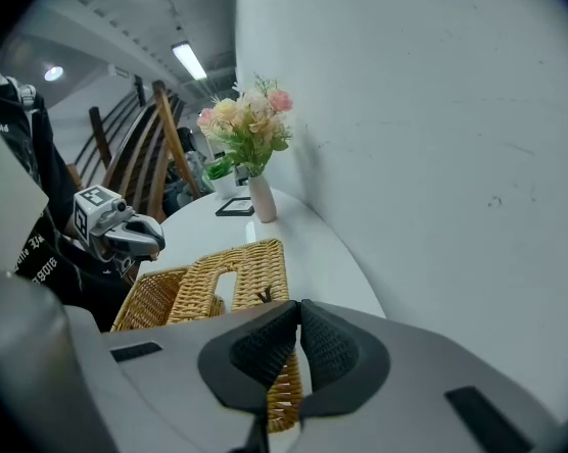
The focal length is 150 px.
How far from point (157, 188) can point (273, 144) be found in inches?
90.90

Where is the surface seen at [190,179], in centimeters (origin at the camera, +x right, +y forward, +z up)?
(-179.1, 267.5, 89.1)

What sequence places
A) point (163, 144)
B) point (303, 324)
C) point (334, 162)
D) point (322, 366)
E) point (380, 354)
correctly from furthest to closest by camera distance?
point (163, 144) > point (334, 162) > point (303, 324) > point (322, 366) > point (380, 354)

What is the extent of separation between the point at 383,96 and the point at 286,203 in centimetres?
41.3

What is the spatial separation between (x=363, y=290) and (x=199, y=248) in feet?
1.366

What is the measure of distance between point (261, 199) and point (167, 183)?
2832mm

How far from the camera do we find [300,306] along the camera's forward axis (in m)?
0.102

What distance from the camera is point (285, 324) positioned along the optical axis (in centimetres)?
9.0

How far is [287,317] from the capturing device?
93 millimetres

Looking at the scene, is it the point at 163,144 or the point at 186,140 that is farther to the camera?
the point at 186,140

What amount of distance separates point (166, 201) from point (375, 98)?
2.479m

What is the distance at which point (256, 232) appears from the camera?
412 millimetres

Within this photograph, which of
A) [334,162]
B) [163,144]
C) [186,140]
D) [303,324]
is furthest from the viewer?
[186,140]

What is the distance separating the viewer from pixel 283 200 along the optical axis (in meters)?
0.531

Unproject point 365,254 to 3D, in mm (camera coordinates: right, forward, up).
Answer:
(136, 238, -48)

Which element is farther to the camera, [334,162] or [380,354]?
[334,162]

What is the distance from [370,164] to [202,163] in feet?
14.911

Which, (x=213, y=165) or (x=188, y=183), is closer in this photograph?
(x=213, y=165)

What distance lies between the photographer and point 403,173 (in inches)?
4.89

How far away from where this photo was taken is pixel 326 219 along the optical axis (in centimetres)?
35.9

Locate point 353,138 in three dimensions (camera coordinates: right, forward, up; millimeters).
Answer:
(92, 176, 119)

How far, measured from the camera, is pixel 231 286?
0.929 feet

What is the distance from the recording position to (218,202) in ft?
2.244
